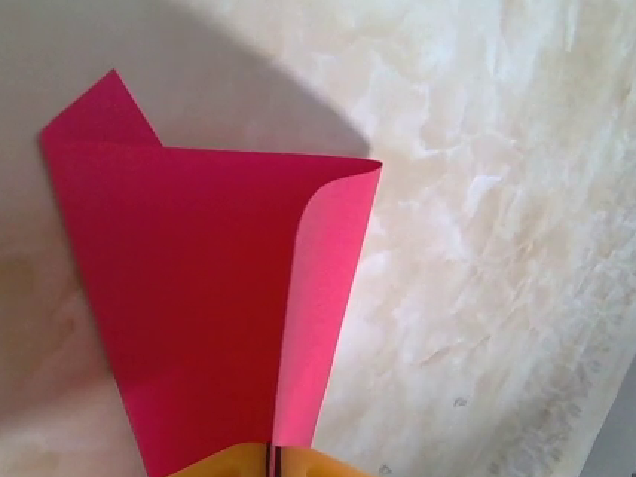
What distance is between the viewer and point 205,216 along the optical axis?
0.09 m

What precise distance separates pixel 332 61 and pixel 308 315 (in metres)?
0.06

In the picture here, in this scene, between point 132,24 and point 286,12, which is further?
point 286,12

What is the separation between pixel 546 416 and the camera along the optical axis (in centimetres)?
39.2

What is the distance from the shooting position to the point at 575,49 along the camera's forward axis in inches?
8.30

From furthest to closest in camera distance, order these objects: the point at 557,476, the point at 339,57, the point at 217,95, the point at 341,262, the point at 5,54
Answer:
the point at 557,476, the point at 341,262, the point at 339,57, the point at 217,95, the point at 5,54

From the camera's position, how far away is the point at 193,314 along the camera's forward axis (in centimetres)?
9.7

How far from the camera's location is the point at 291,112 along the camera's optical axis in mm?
115

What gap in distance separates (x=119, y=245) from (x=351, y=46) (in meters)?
0.06

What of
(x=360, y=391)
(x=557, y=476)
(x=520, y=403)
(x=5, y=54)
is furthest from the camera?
(x=557, y=476)

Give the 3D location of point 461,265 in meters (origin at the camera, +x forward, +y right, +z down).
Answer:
(0.202, 0.048, 0.009)

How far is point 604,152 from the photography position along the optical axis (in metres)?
0.28

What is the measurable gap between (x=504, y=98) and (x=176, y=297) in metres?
0.13

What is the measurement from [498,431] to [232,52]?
0.28 m

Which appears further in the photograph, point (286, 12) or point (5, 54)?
point (286, 12)

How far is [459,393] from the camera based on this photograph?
0.25 m

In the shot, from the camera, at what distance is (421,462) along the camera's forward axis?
0.796ft

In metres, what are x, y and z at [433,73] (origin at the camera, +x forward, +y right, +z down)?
(0.148, 0.028, -0.040)

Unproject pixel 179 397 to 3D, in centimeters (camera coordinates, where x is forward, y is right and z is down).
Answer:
(10.4, -2.5, 2.9)

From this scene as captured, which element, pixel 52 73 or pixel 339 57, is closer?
pixel 52 73

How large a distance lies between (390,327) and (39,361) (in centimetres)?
11.1

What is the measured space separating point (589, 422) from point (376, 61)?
514mm

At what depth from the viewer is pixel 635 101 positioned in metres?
0.29
